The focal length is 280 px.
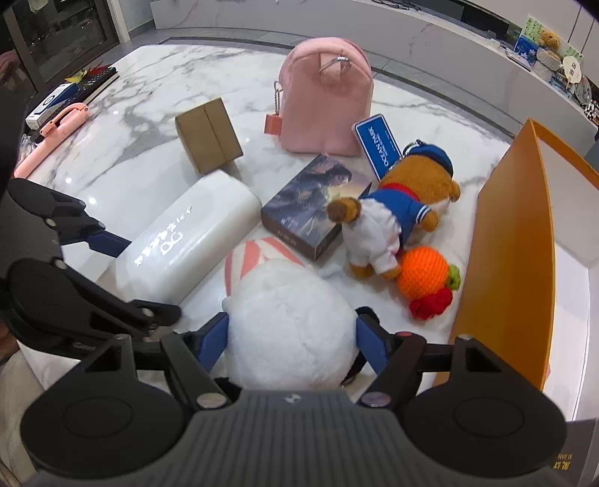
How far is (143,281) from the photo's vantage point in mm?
190

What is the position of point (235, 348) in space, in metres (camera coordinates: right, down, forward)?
(-0.026, 0.041, 0.114)

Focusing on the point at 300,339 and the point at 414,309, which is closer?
the point at 300,339

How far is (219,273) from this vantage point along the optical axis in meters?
0.227

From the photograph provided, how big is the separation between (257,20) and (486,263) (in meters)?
1.952

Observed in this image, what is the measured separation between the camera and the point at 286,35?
1349 millimetres

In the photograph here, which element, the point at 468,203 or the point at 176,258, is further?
the point at 468,203

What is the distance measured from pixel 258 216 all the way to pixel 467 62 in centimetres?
150.5

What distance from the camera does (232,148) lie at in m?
0.234

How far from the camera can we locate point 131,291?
187mm

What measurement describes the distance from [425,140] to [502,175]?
0.124 m

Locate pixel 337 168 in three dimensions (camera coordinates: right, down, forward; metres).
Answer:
(0.038, -0.076, 0.245)

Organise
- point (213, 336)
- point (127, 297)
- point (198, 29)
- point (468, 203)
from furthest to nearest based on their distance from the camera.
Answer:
point (198, 29)
point (468, 203)
point (127, 297)
point (213, 336)

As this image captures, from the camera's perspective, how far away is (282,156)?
28.6 centimetres

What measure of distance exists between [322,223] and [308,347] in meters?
0.127

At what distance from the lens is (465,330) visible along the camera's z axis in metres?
0.175

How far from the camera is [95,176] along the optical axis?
0.285 metres

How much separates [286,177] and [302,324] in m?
0.191

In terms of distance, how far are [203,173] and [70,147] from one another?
0.318 m

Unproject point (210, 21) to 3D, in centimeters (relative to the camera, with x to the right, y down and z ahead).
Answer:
(-62.2, -169.2, 146.7)

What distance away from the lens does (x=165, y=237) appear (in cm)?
20.7

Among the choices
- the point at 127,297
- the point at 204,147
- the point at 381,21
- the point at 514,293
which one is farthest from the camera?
the point at 381,21

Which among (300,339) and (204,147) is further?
(204,147)
